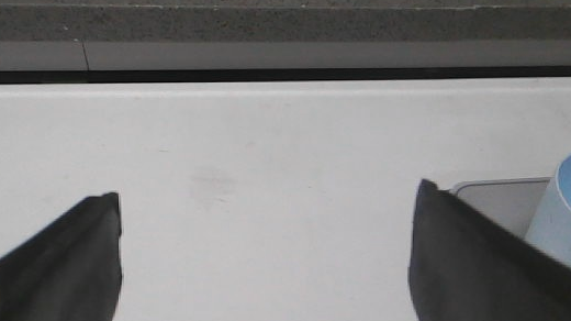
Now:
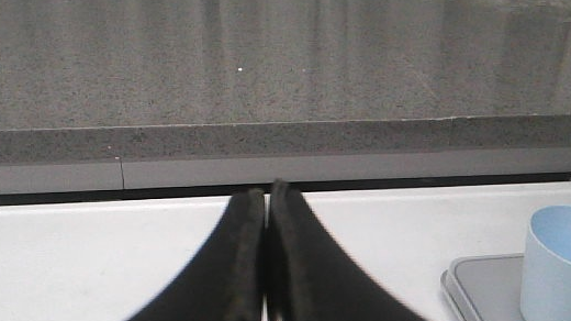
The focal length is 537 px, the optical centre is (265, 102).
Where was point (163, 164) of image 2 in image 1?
[131, 47]
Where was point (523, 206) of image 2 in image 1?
[535, 106]
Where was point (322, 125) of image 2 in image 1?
[321, 12]
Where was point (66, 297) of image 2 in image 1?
[25, 205]
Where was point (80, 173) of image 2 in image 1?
[35, 53]
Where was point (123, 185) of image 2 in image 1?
[88, 66]
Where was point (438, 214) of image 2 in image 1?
[440, 114]
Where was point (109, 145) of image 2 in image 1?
[64, 25]
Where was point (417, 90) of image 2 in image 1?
out of view
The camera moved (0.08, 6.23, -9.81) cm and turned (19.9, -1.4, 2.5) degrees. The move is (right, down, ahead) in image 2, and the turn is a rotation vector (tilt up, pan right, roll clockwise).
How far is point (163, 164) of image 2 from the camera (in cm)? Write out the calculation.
In image 1: (131, 47)
Lens distortion: small
Corrected for the turn = (131, 47) rotated by (-19.9, 1.4, -2.5) degrees = (143, 242)
Shift in y = 242 - 164 = 78 px
Pixels from centre = 242 - 102 = 140 px
Depth = (focal length × move down - pixels from centre × move ahead) / shift = (537 × 6.23 - 140 × (-9.81)) / 78 = (3345.51 - (-1373.4)) / 78 = 4718.91 / 78 = 60.5 cm
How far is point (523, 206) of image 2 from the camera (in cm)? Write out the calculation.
In image 1: (535, 106)
Lens distortion: small
Corrected for the turn = (535, 106) rotated by (-19.9, 1.4, -2.5) degrees = (574, 289)
Shift in y = 289 - 206 = 83 px
Pixels from centre = 289 - 102 = 187 px
Depth = (focal length × move down - pixels from centre × move ahead) / shift = (537 × 6.23 - 187 × (-9.81)) / 83 = (3345.51 - (-1834.47)) / 83 = 5179.98 / 83 = 62.4 cm
